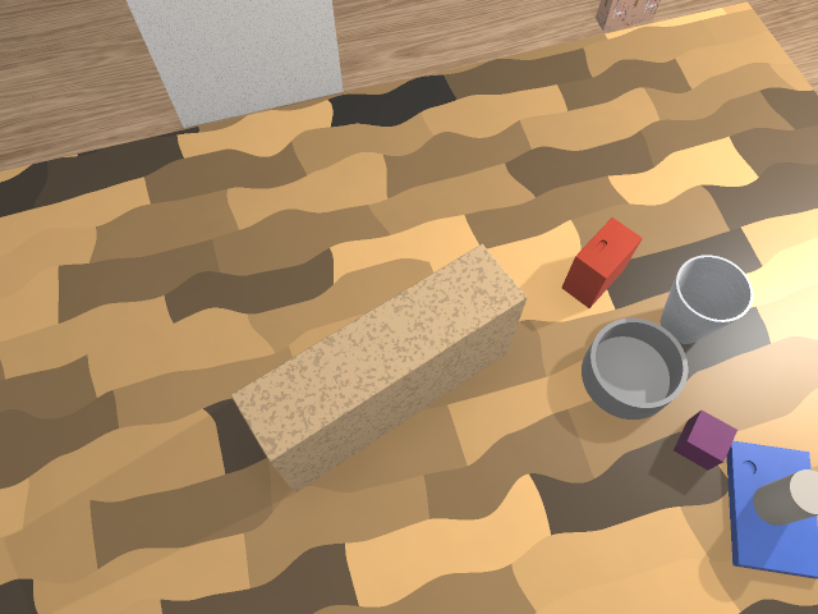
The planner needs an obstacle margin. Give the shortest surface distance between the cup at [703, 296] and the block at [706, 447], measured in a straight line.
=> 3.0 inches
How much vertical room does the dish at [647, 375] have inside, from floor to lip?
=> 1.4 inches
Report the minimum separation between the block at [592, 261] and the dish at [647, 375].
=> 1.4 inches
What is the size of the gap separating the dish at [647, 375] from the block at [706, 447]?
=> 1.0 inches
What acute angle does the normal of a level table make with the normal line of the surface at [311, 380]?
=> 0 deg
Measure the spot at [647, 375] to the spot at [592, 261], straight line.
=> 5.2 inches
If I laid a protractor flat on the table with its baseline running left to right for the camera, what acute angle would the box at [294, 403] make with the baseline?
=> 34 deg
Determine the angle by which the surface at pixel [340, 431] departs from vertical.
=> 0 deg
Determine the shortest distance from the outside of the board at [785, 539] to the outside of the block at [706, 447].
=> 0.2 inches
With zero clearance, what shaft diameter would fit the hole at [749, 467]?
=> 0.5 inches
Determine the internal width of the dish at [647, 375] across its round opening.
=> 3.3 inches
